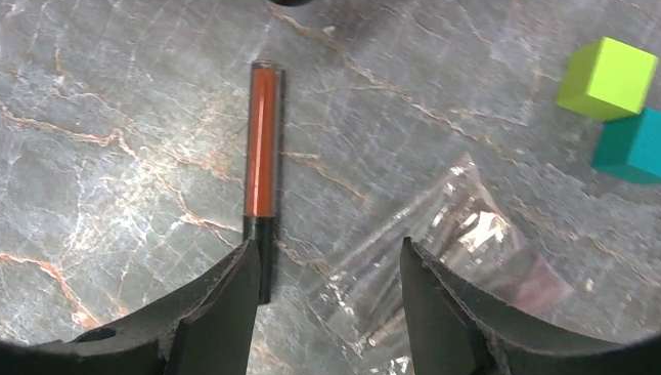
Along the camera's viewing axis, the spot at pixel (490, 125) is 20.2 cm out.
The scene depth at the spot at pixel (461, 0) is 20.1 cm.
The straight-line distance between the spot at pixel (480, 180) and the spot at pixel (646, 224) is 8.3 cm.
From where the picture was taken, the spot at pixel (480, 180) is about 20.1 cm away.
